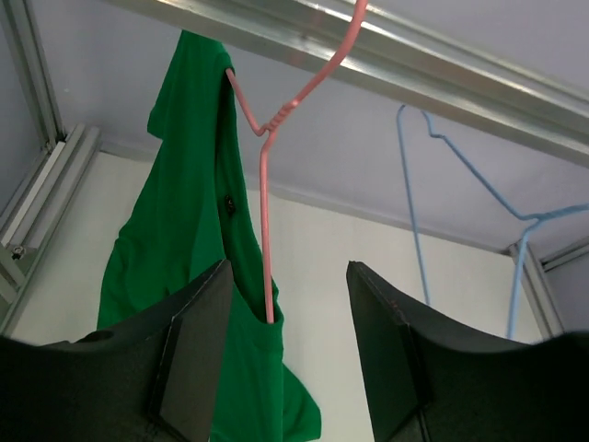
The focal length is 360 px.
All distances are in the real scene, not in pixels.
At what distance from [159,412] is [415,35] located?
0.605 feet

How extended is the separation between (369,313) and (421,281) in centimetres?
70.4

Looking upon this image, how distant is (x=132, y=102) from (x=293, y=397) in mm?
544

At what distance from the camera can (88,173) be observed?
63.2 centimetres

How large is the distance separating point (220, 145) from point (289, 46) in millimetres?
118

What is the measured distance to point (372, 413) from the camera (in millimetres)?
108

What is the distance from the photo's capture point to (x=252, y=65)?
534mm

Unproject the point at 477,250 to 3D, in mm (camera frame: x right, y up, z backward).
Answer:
(450, -64, -884)

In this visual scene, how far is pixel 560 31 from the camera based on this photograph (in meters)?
0.471

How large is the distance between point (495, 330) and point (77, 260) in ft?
2.679

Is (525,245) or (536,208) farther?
(525,245)

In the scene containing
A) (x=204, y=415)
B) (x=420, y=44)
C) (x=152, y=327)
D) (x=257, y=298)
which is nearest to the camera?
(x=152, y=327)

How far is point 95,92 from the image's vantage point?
585mm

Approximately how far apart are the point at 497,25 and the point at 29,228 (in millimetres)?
710

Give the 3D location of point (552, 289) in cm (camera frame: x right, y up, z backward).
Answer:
(68.6, -17.4, -94.7)

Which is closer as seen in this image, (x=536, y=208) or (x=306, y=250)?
(x=306, y=250)

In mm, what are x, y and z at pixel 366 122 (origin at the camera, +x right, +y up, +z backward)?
(122, 176, -617)

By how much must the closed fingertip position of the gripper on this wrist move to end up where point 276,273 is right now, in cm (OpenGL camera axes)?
(-3.3, -7.1, -50.4)

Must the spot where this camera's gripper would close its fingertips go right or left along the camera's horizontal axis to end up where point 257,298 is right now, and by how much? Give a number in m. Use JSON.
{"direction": "left", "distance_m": 0.023}

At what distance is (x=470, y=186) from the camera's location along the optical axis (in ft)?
2.436

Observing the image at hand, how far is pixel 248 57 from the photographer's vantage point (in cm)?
52.2

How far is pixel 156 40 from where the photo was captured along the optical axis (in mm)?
504

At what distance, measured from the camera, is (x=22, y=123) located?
1.769ft

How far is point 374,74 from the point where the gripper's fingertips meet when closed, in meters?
0.107

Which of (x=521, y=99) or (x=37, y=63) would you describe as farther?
(x=37, y=63)

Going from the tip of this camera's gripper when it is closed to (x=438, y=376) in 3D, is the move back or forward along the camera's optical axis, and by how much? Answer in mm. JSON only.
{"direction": "back", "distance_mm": 90}

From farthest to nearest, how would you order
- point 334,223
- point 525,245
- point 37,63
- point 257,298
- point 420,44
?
point 525,245 > point 334,223 > point 37,63 > point 257,298 > point 420,44
